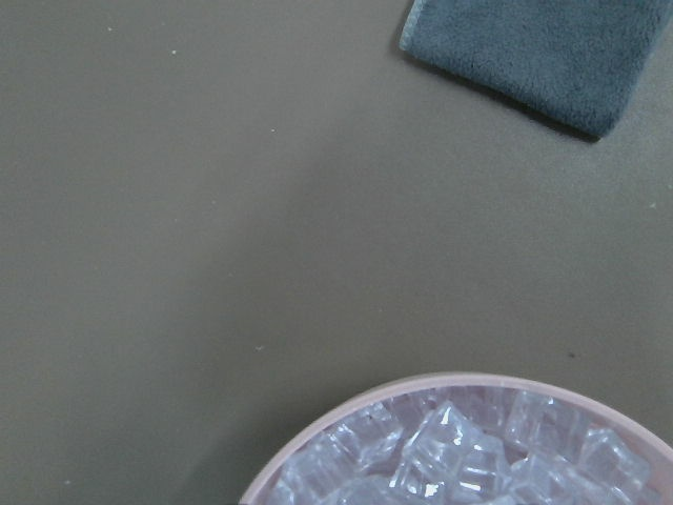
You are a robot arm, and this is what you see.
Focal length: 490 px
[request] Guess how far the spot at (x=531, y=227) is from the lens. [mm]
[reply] 265 mm.
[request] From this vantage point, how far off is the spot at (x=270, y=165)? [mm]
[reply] 278 mm.
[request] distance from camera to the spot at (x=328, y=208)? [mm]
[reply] 275 mm.
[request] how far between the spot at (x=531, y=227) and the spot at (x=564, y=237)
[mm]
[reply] 18 mm.
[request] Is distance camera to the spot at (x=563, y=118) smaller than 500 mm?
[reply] Yes.
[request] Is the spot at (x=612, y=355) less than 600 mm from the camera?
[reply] Yes.
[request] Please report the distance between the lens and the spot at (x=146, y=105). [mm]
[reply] 284 mm.
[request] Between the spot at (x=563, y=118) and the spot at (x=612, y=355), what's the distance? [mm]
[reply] 129 mm.
